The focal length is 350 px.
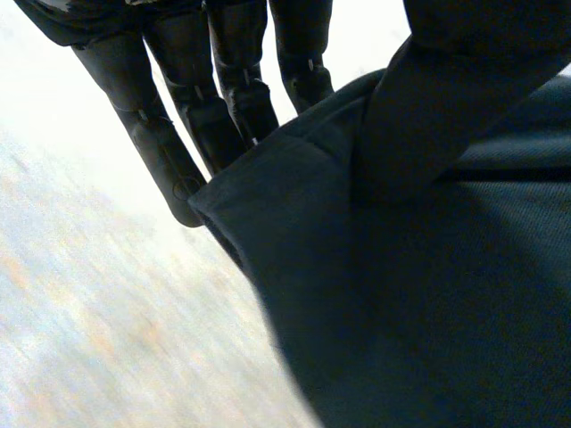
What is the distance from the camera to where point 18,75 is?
1.946 feet

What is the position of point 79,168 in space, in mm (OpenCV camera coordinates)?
(-321, -75, 541)

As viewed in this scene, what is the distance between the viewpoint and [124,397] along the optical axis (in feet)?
1.42

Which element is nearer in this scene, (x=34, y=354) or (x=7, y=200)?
(x=34, y=354)

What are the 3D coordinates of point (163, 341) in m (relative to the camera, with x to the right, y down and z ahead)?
(-0.162, 0.166, 0.461)

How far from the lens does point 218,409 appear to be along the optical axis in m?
0.44

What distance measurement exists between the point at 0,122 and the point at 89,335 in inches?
15.01

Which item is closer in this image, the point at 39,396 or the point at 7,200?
the point at 39,396

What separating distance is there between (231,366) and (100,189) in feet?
1.07

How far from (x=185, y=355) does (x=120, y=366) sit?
8.1 cm

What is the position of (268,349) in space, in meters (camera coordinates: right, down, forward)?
(-0.023, 0.179, 0.470)

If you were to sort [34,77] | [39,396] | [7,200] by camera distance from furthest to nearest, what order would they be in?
[34,77], [7,200], [39,396]

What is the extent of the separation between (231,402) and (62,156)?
447 millimetres

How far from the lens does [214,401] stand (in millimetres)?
441

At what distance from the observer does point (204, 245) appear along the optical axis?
0.52m

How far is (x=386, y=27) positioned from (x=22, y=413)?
876 millimetres

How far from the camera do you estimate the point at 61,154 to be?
1.794ft

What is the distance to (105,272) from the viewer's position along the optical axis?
487mm

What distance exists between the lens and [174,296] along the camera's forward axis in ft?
1.59

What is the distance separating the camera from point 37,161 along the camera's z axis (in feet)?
1.77

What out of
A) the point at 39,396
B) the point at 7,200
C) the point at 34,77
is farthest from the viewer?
the point at 34,77

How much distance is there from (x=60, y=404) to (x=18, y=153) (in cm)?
37.6
